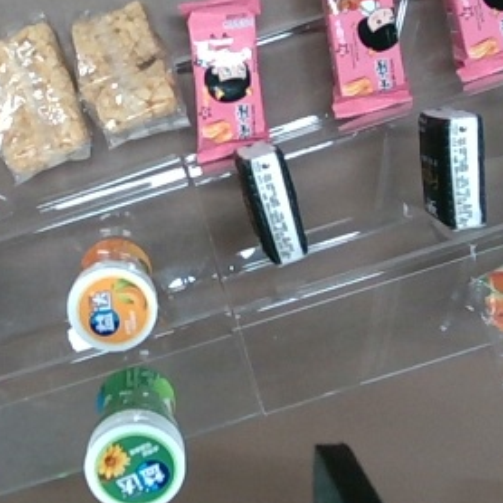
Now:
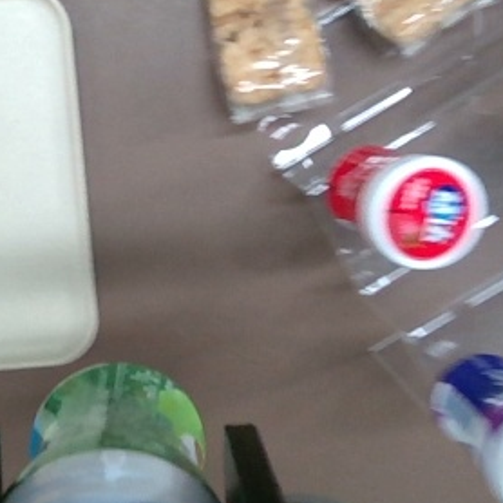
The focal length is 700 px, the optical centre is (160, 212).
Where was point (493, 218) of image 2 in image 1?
hidden
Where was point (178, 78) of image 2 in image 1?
out of view
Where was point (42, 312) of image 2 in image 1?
out of view
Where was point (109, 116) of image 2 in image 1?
out of view
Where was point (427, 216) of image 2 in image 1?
out of view
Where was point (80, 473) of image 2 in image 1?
out of view
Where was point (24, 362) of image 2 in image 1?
out of view
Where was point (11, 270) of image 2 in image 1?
out of view
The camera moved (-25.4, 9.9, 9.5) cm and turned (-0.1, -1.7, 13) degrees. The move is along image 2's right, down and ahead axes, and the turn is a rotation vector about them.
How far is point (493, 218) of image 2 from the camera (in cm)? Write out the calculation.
In image 1: hidden, so can't triangulate
Depth by eye ≈ 50.9 cm
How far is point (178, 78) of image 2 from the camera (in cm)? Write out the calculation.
In image 1: out of view, so can't triangulate
Depth by eye ≈ 48.4 cm
